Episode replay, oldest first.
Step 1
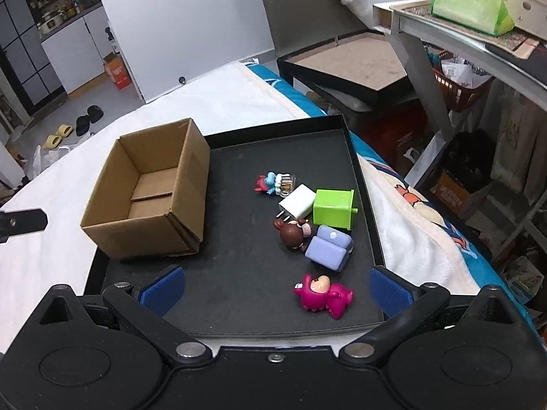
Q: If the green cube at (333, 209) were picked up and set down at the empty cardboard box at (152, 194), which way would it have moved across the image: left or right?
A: left
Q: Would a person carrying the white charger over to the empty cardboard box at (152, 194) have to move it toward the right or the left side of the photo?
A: left
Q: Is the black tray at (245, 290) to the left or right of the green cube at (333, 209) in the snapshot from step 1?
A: left
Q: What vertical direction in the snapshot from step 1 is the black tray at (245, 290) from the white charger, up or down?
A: down
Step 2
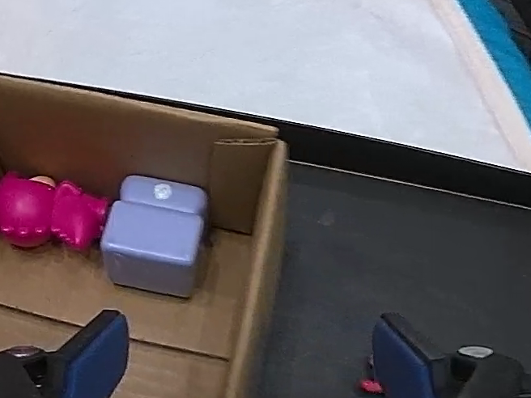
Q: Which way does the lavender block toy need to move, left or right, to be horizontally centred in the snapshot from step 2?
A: right
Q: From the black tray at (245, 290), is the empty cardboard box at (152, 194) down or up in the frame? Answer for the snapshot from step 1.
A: up
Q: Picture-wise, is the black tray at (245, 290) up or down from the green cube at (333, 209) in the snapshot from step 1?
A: down
